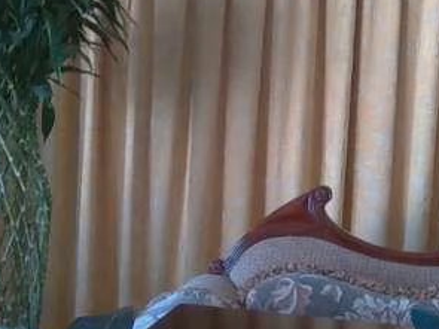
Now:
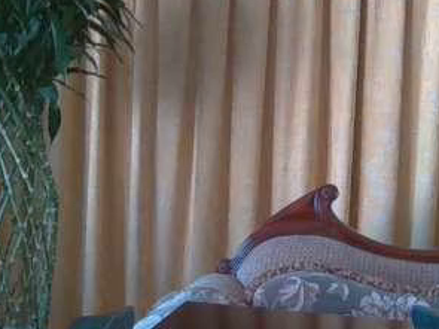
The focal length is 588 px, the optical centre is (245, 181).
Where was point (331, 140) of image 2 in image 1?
[325, 142]
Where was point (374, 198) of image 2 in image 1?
[367, 200]
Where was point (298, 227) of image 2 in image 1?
[291, 228]
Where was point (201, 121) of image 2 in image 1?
[195, 121]
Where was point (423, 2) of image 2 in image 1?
[418, 5]
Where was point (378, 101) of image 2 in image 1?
[373, 104]
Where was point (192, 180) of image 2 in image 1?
[186, 180]
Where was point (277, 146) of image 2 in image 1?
[271, 147]
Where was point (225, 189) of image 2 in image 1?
[219, 190]
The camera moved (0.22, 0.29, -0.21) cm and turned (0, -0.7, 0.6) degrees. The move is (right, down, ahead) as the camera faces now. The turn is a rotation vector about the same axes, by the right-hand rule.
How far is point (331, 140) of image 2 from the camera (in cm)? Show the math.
In image 1: (325, 142)
Lens distortion: small
Without the rotation = (325, 142) rotated by (0, 0.7, -0.6) degrees = (332, 141)
Disparity in x = 332 - 331 = 1 px, too small to triangulate
Depth by eye ≈ 234.1 cm
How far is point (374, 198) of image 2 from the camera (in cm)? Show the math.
In image 1: (367, 200)
Lens distortion: small
Without the rotation = (367, 200) rotated by (0, 0.7, -0.6) degrees = (375, 199)
Disparity in x = 375 - 374 = 1 px, too small to triangulate
Depth by eye ≈ 229.7 cm
